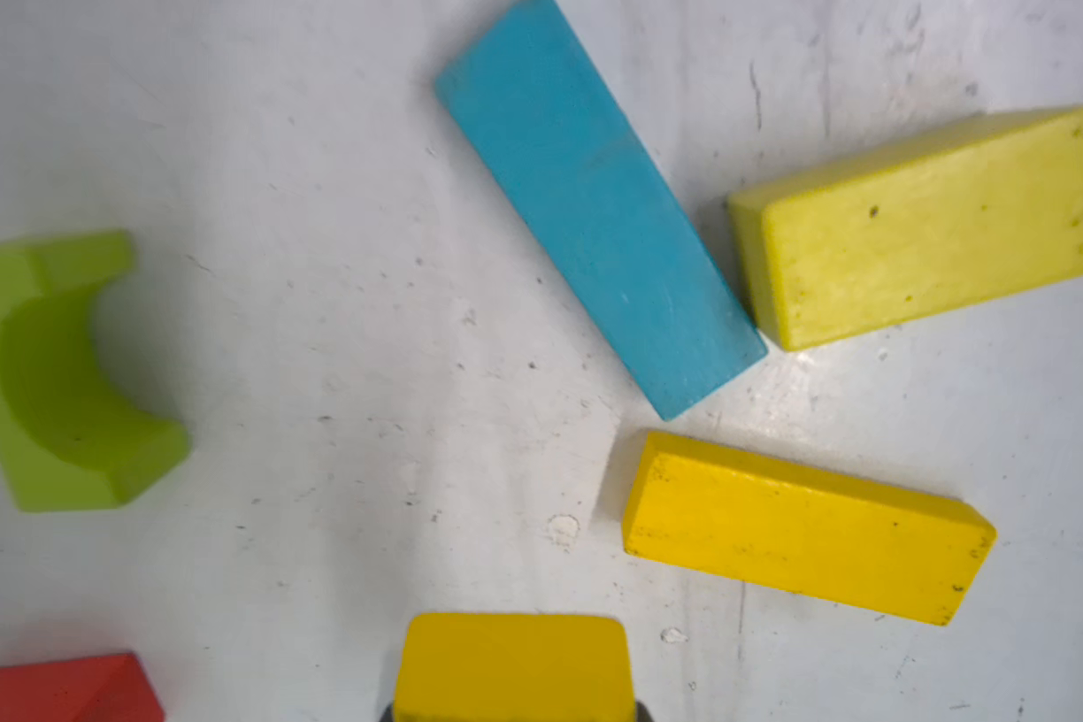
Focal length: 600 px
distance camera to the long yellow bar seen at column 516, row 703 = 7.2 cm
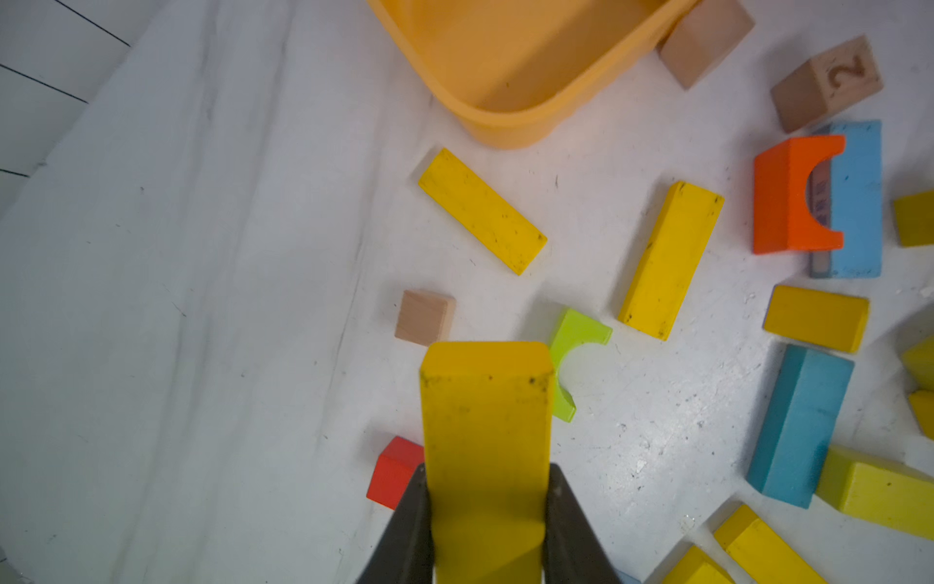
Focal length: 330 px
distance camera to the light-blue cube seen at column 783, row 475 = 20.2 cm
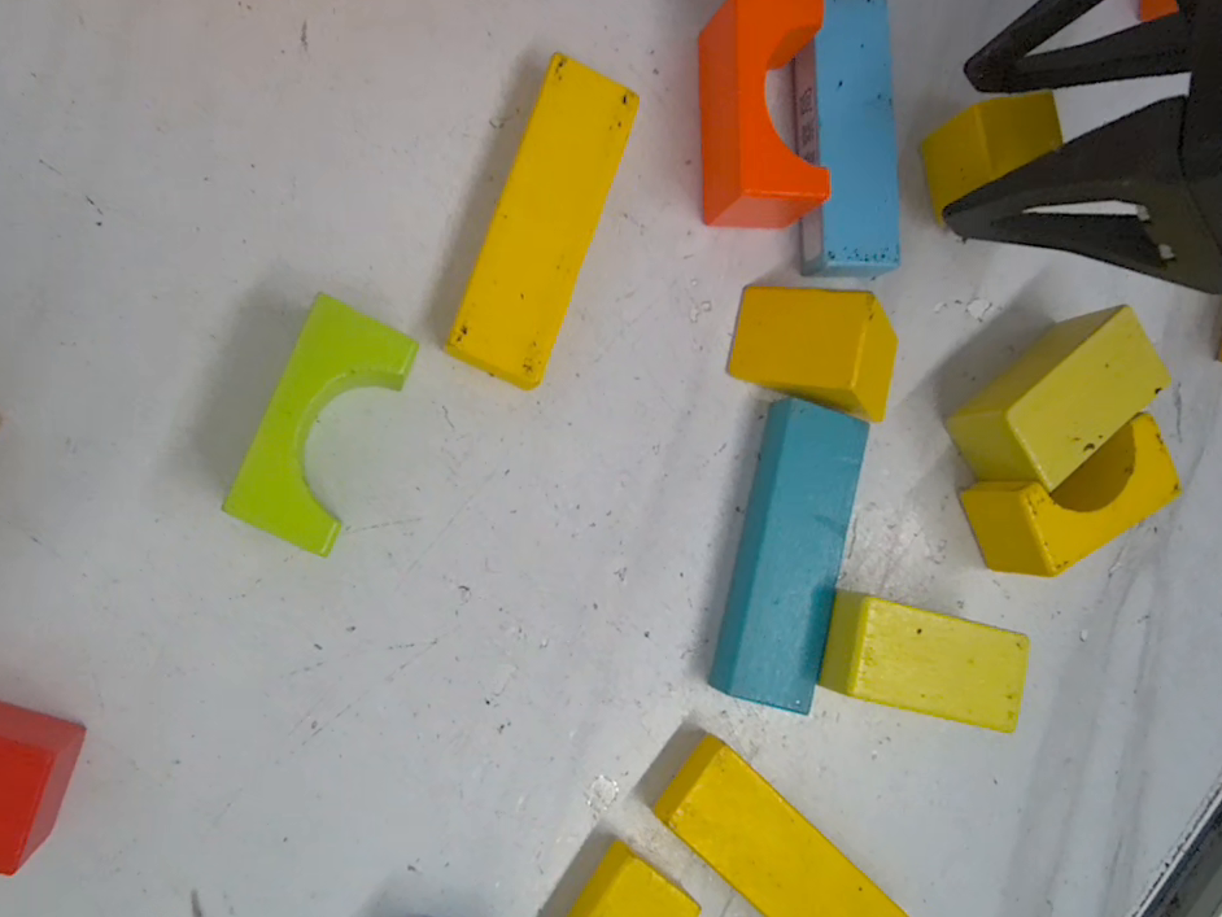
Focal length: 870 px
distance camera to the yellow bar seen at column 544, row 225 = 25.9 cm
